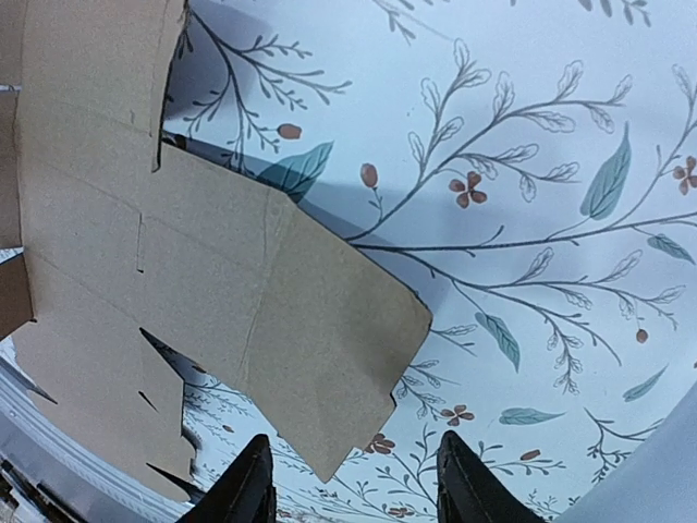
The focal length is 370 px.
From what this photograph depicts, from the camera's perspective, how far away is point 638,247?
0.359 ft

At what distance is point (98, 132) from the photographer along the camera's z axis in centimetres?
13.2

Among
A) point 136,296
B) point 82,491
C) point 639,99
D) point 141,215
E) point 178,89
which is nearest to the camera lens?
point 639,99

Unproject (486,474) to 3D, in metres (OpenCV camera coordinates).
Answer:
(0.029, 0.047, 0.068)

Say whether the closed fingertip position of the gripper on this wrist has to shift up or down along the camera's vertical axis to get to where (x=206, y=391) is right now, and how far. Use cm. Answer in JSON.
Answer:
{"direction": "down", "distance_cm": 1.9}

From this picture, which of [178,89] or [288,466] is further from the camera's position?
[288,466]

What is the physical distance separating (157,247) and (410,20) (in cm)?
13.4

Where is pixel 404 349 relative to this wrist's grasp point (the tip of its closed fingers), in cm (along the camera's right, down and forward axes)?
(2.0, -1.8, 4.8)

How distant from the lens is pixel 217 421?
19.5 cm

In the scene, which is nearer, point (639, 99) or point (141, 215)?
point (639, 99)

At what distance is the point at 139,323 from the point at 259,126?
123 mm

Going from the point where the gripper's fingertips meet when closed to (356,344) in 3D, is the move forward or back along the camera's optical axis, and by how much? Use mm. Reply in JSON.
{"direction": "forward", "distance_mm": 49}

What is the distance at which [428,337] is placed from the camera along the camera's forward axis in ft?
0.466

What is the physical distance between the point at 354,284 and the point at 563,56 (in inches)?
4.22

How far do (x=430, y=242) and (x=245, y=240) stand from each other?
6.9 centimetres

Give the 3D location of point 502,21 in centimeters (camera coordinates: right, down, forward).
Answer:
(4.7, -7.3, 9.1)

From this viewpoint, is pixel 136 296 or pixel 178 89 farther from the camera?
pixel 136 296

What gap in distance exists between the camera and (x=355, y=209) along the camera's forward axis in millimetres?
126

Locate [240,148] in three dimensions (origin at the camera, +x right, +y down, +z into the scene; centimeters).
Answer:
(-3.9, -4.0, 12.5)

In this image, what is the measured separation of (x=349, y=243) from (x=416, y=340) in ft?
0.149

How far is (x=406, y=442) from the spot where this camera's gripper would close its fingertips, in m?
0.090

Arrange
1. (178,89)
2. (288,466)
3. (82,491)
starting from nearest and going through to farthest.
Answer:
(178,89), (288,466), (82,491)

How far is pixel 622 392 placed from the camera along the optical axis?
13.5 cm

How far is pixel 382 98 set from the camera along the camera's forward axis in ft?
0.359

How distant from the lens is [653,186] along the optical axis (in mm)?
100

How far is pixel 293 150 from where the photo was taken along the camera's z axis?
0.400 feet

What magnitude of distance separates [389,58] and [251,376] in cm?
14.5
